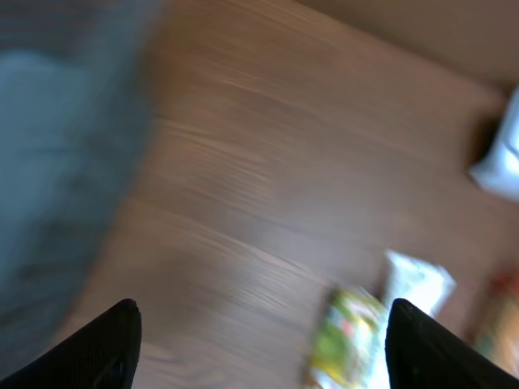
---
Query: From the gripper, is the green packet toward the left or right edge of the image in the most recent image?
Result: right
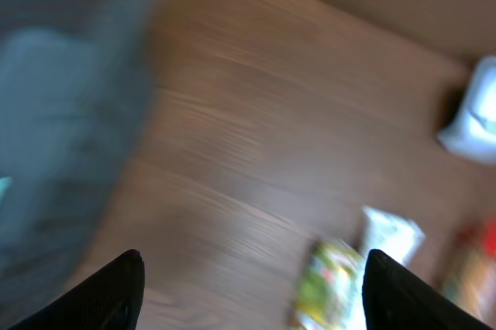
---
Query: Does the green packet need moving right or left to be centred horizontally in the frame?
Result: left
